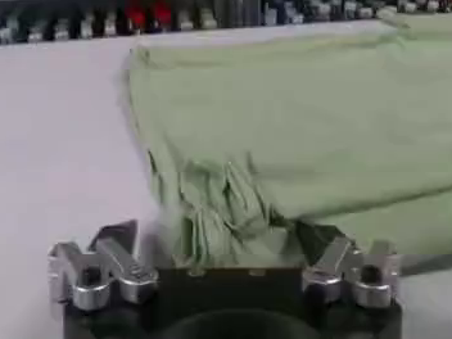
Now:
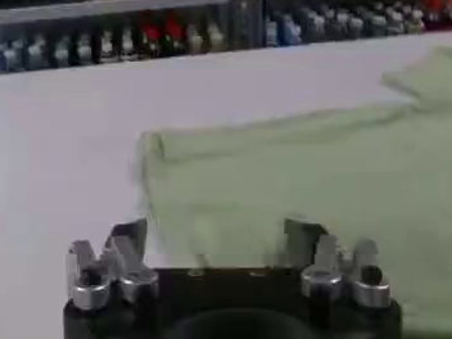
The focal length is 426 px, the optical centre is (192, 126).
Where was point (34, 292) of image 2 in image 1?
out of view
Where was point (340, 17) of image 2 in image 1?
[348, 5]
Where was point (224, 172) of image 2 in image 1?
[192, 196]
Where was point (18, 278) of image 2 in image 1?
out of view
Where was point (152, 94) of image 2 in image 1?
[108, 79]
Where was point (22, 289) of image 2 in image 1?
out of view
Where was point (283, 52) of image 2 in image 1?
[284, 31]
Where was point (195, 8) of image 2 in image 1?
out of view
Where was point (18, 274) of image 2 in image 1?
out of view
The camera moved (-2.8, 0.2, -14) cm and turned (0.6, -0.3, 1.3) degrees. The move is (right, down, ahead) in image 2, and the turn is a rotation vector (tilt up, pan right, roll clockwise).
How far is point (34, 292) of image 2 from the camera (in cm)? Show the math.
In image 1: out of view, so can't triangulate
Depth ~ 29.7 cm
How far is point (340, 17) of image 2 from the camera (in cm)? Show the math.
In image 1: (348, 5)
Lens distortion: small
With the camera's turn undone = (348, 5) rotated by (-0.6, 0.3, -1.3) degrees = (347, 6)
Disparity in y = 6 - 17 = -11 px
Pixels from centre = 6 - 126 = -120 px
Depth = (focal length * move down - pixels from centre * move ahead) / disparity = (426 * 0.2 - (-120) * (-14)) / (-11) = (85.2 - 1680) / (-11) = -1594.8 / (-11) = 145.0 cm
